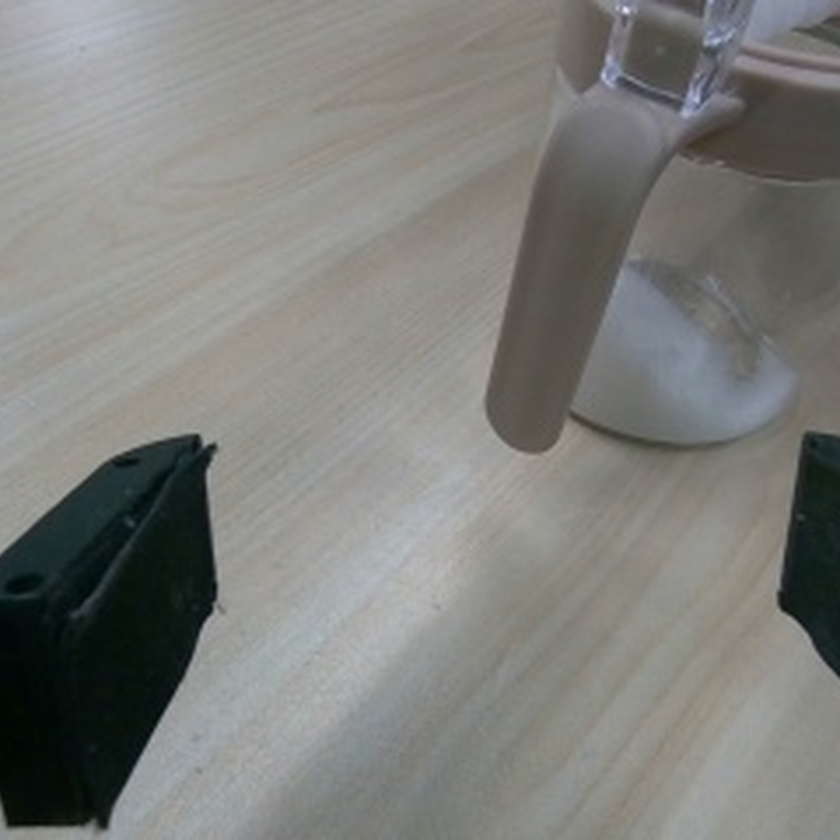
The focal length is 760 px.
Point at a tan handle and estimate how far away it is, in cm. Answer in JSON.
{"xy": [617, 134], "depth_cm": 11.2}
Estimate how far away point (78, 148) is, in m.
0.250
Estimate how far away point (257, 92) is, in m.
0.288
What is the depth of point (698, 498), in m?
0.177
